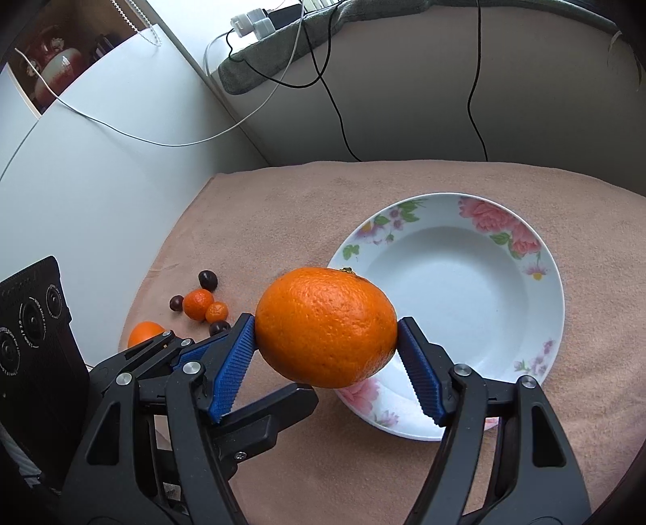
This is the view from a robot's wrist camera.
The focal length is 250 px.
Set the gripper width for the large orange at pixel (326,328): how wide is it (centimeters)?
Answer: 6.4 centimeters.
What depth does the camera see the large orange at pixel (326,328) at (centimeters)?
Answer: 9.4 centimeters.
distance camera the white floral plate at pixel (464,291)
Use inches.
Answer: 6.4 inches.
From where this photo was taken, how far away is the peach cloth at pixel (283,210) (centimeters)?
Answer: 30.4 centimeters.
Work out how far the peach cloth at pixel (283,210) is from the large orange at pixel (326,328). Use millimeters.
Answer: 232 millimeters.
